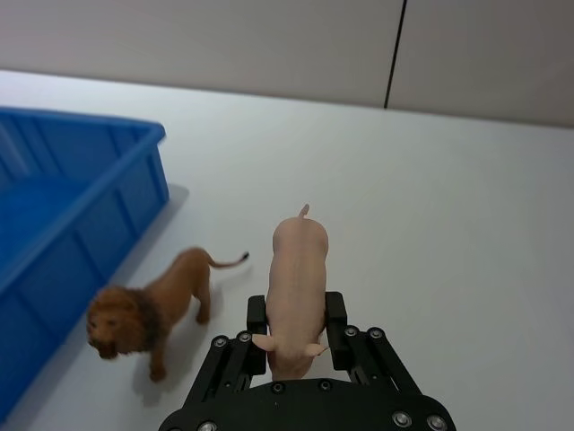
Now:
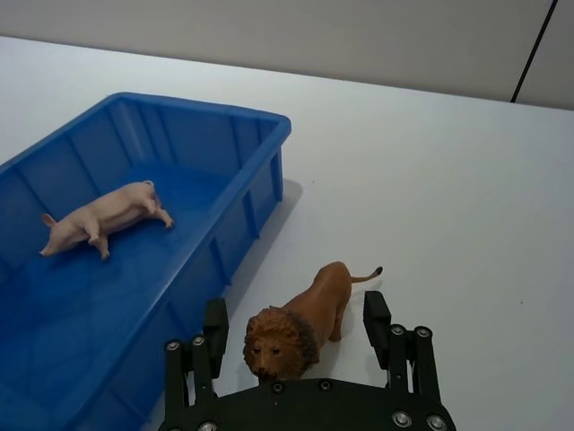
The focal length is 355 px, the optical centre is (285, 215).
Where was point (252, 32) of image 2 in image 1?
[148, 51]
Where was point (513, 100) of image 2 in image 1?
[385, 105]
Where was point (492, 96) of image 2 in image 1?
[368, 103]
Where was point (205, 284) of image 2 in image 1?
[73, 281]
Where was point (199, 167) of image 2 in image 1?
[86, 178]
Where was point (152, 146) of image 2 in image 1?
[36, 160]
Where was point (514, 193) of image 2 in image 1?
[376, 182]
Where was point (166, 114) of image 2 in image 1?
[44, 127]
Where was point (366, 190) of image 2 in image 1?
[248, 189]
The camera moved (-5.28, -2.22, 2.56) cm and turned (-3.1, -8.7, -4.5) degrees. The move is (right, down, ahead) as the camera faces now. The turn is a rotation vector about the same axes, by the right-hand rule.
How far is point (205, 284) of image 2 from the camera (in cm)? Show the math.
In image 1: (73, 281)
Lens distortion: small
Without the rotation = (73, 281) rotated by (3.1, 8.7, 4.5) degrees = (138, 244)
Parallax in x = 138 − 205 = -67 px
Pixels from centre = 138 − 285 = -147 px
Depth = (focal length × move right − pixels from centre × move ahead) ÷ parallax = (355 × (-5.28) − (-147) × 2.56) ÷ (-67) = (-1874.4 − (-376.32)) ÷ (-67) = -1498.08 ÷ (-67) = 22.4 cm
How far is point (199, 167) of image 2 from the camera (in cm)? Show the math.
In image 1: (86, 178)
Lens distortion: small
Without the rotation = (86, 178) rotated by (3.1, 8.7, 4.5) degrees = (154, 149)
Parallax in x = 154 − 199 = -45 px
Pixels from centre = 154 − 285 = -131 px
Depth = (focal length × move right − pixels from centre × move ahead) ÷ parallax = (355 × (-5.28) − (-131) × 2.56) ÷ (-45) = (-1874.4 − (-335.36)) ÷ (-45) = -1539.04 ÷ (-45) = 34.2 cm
